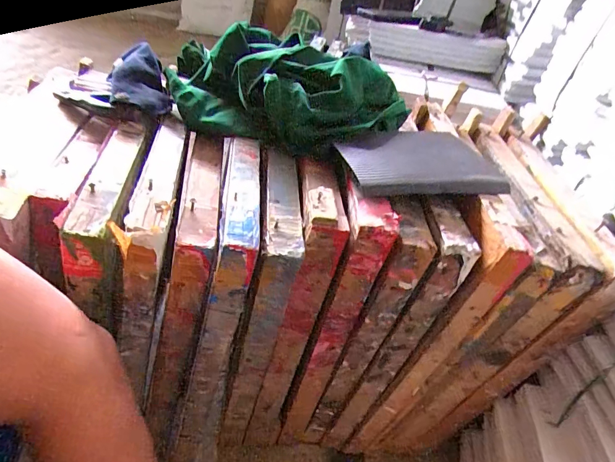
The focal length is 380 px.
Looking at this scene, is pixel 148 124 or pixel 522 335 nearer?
pixel 522 335

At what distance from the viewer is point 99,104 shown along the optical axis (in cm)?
47.1

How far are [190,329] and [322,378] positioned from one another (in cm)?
19.4

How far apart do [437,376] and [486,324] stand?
0.111m

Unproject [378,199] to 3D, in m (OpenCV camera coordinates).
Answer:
(0.073, -0.032, 0.395)

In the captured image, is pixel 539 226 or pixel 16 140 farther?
pixel 16 140

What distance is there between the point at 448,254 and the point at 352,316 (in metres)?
0.132

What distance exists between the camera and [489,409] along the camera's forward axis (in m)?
0.530

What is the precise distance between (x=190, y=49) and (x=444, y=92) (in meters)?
0.500

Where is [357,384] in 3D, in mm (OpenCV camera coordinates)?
(66, 204, 511)

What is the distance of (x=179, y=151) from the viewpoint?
463 mm

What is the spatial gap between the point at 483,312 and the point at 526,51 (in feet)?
1.693

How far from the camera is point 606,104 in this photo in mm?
467

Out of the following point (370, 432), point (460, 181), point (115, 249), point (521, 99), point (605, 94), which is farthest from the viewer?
point (521, 99)

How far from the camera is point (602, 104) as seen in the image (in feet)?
1.547

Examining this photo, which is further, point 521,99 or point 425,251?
point 521,99

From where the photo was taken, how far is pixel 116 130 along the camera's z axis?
459 mm

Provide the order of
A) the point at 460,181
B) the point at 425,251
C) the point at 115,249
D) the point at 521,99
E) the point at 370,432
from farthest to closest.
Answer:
the point at 521,99, the point at 370,432, the point at 460,181, the point at 425,251, the point at 115,249

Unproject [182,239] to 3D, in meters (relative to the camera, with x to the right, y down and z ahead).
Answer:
(-0.118, 0.008, 0.361)

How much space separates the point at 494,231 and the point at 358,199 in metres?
0.136

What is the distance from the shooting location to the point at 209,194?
0.419m

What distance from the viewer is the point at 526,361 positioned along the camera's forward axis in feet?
1.509

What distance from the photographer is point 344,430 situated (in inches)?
22.92
